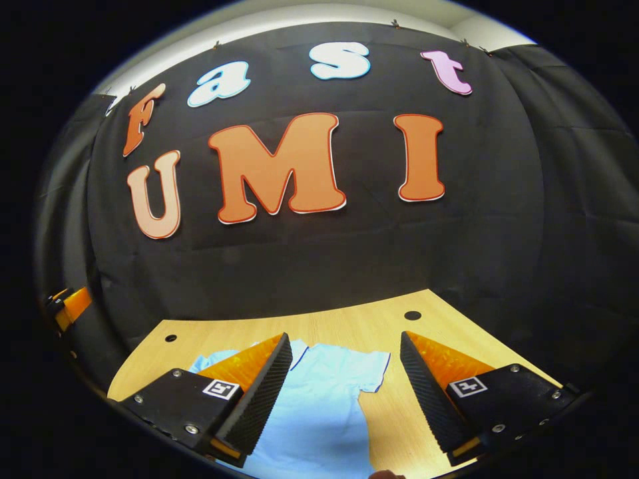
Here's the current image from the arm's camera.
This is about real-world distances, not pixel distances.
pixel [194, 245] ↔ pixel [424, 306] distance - 750 millimeters.
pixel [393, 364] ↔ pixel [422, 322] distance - 185 millimeters.
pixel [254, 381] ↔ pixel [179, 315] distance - 811 millimeters.
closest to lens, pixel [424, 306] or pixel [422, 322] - Pixel [422, 322].
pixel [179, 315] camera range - 652 millimeters.
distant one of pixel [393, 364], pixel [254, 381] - Pixel [393, 364].
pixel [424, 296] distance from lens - 637 millimeters.
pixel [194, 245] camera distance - 596 millimeters.
